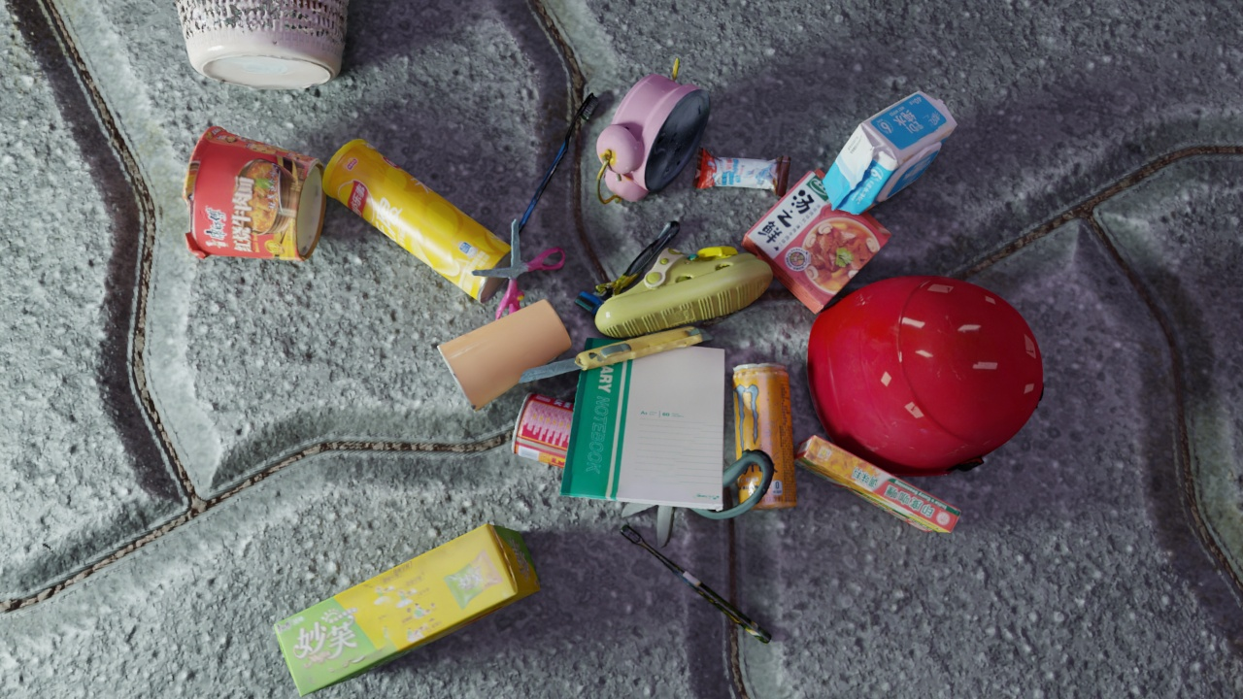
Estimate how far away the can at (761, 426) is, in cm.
90.7
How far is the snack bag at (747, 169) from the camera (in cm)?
97.6
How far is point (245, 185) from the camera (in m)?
0.875
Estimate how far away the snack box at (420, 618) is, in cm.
83.5
